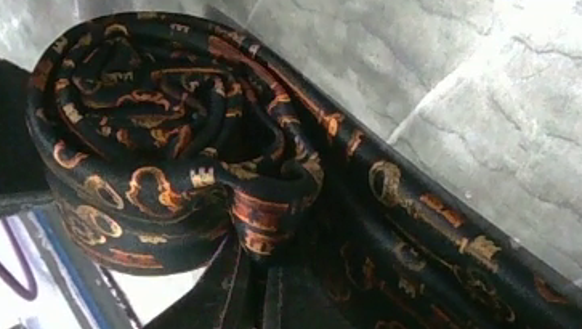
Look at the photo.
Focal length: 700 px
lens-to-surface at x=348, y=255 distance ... 0.13 m.
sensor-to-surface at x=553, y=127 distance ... 0.09 m.
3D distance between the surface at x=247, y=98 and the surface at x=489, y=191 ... 0.05 m.
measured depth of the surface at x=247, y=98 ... 0.14 m.
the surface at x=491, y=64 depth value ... 0.10 m.
